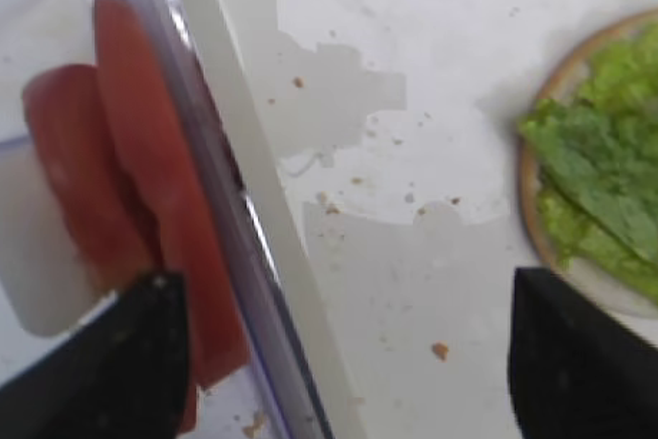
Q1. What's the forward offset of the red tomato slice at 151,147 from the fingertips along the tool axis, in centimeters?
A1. 2.5 cm

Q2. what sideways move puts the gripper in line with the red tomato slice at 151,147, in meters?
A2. 0.038 m to the left

